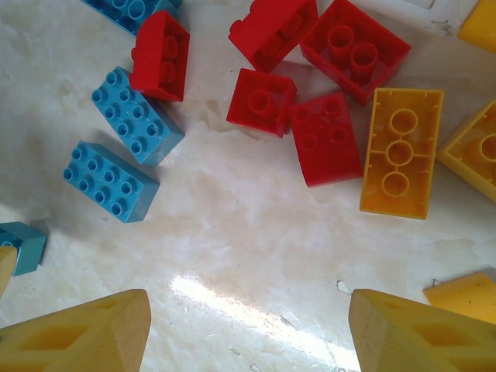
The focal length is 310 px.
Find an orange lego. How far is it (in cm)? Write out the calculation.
Pixel: (405, 114)
Edges: (392, 215), (409, 89)
Apparent span = √((409 - 392)² + (215 - 89)²) = 127 px
Physical span ≈ 6.3 cm
Depth = focal length × physical span / apparent span = 310 × 6.3 / 127 = 15.4 cm
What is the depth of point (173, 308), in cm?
21.7
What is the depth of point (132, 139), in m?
0.203
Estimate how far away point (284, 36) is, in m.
0.177
